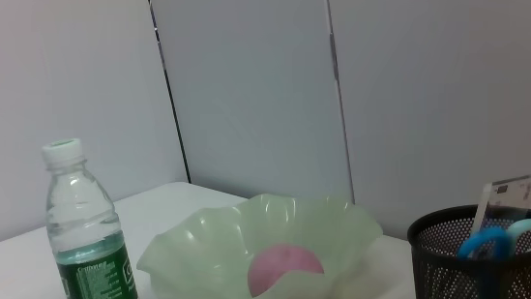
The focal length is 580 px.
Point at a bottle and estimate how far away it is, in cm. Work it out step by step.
Location: (91, 246)
Endpoints: (53, 252), (123, 233)
Apparent size = sqrt((123 - 53)^2 + (252 - 233)^2) = 73 px
Physical size ≈ 5.9 cm
Depth = focal length * physical size / apparent size = 580 * 5.9 / 73 = 46.9 cm
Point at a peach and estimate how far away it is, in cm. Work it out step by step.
Location: (285, 267)
Endpoints: (248, 277), (314, 254)
Apparent size = sqrt((314 - 248)^2 + (277 - 254)^2) = 70 px
Physical size ≈ 5.9 cm
Depth = focal length * physical size / apparent size = 580 * 5.9 / 70 = 48.9 cm
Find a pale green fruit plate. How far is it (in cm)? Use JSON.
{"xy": [202, 258], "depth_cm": 58.9}
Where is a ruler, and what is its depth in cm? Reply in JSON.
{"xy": [505, 196], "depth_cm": 30.2}
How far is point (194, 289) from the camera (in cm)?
45.2
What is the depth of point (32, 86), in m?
0.843
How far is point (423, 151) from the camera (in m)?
0.549
